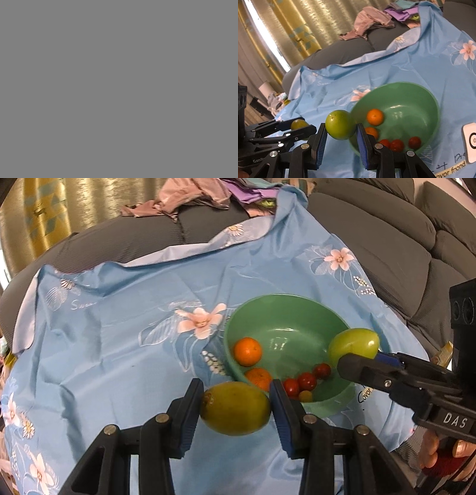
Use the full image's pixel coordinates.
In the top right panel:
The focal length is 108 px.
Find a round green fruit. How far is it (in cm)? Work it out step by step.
Location: (340, 124)
Edge pixels: (327, 132), (352, 118)
Size in the image = sqrt((352 - 327)**2 + (132 - 118)**2) = 29 px
Actual size ~ 2.9 cm
Distance = focal length * actual size / size in the image = 108 * 2.9 / 29 = 10.8 cm
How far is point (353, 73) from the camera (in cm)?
62.6
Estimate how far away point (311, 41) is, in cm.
101.3
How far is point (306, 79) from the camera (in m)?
0.712
